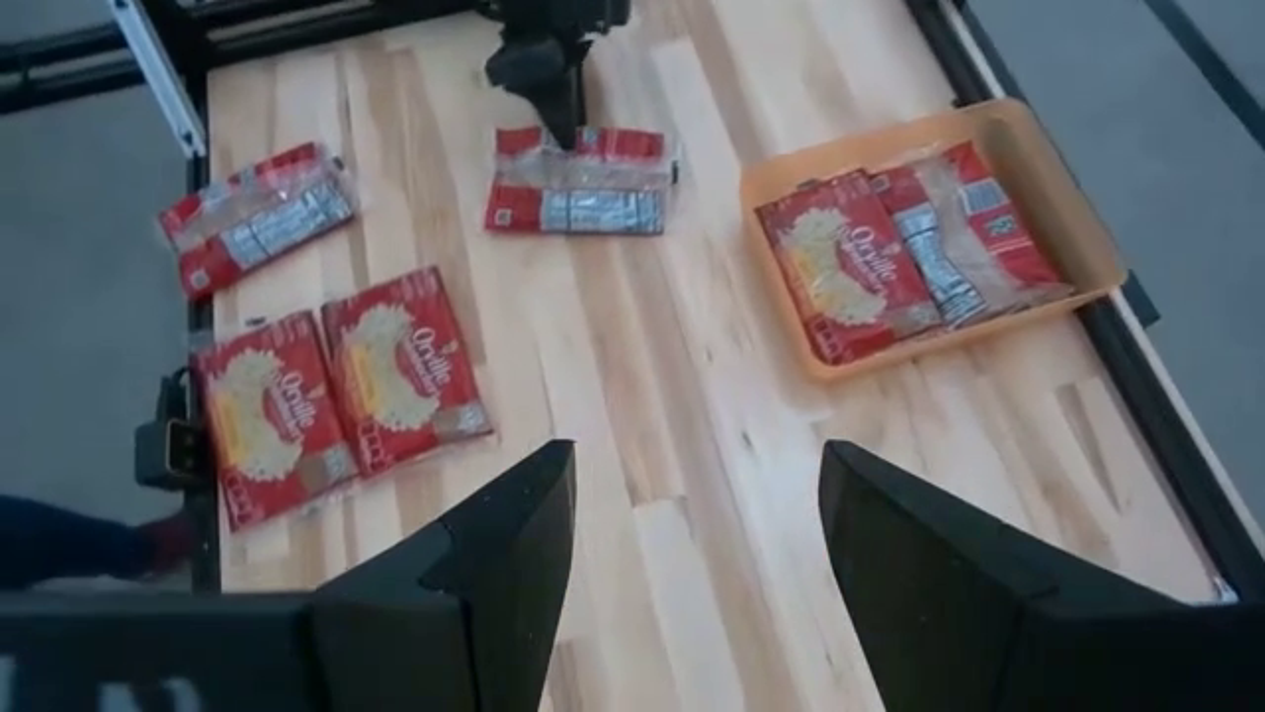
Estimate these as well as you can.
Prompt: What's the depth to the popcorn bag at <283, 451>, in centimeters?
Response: 49.7 cm

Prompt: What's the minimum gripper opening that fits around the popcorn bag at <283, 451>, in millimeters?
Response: 100 mm

